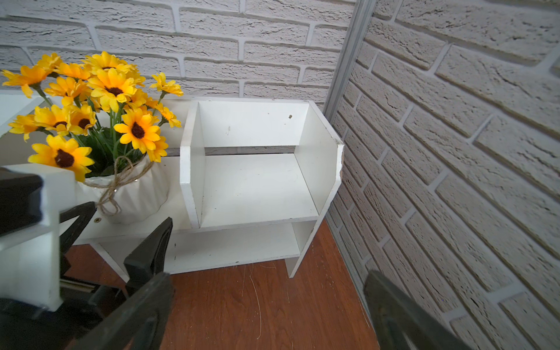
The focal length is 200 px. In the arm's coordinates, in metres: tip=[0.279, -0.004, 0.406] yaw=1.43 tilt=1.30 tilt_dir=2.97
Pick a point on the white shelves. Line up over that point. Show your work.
White shelves: pixel (257, 187)
Going straight down, the gripper lands: below the image
Error right in the image ≈ -0.010 m
Error up in the image ≈ 0.199 m
Image right, in the arm's axes = (cos(yaw), sin(yaw)) = (cos(1.43), sin(1.43)) = (0.140, 0.990)
Image up, in the arm's axes = (-sin(yaw), cos(yaw)) = (-0.990, 0.140)
Move = error right × image right + error up × image up = -0.010 × (0.140, 0.990) + 0.199 × (-0.990, 0.140) = (-0.198, 0.018) m
New position = tip + move = (0.279, -0.004) + (-0.198, 0.018) = (0.081, 0.014) m
Distance to move = √((-0.198)² + 0.018²) = 0.199 m
Lined up already (within 0.02 m)? 0.199 ≥ 0.02, so no
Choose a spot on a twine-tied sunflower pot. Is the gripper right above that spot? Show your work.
Twine-tied sunflower pot: pixel (136, 194)
Going straight down, the gripper lands: below the image
Error right in the image ≈ -0.158 m
Error up in the image ≈ 0.124 m
Image right, in the arm's axes = (cos(yaw), sin(yaw)) = (cos(1.43), sin(1.43)) = (0.140, 0.990)
Image up, in the arm's axes = (-sin(yaw), cos(yaw)) = (-0.990, 0.140)
Move = error right × image right + error up × image up = -0.158 × (0.140, 0.990) + 0.124 × (-0.990, 0.140) = (-0.145, -0.139) m
New position = tip + move = (0.279, -0.004) + (-0.145, -0.139) = (0.134, -0.143) m
Distance to move = √((-0.145)² + (-0.139)²) = 0.201 m
Lined up (within 0.02 m)? 0.201 ≥ 0.02, so no
